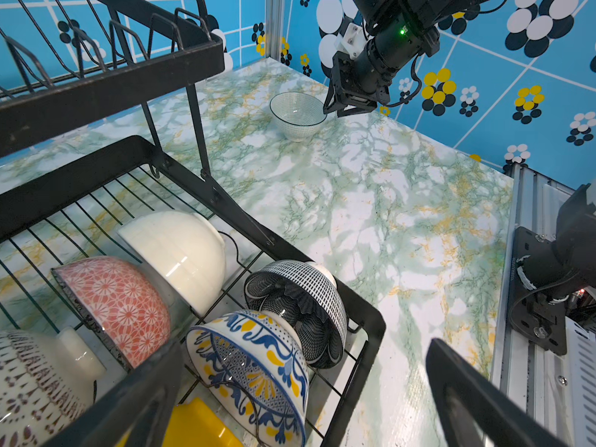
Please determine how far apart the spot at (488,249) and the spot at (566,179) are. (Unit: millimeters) 308 mm
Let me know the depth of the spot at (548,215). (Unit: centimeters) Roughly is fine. 48 cm
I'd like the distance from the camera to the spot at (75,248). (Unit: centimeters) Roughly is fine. 32 cm
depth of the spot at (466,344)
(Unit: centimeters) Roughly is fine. 33 cm
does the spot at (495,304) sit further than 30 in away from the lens no
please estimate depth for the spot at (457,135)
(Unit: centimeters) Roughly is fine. 61 cm
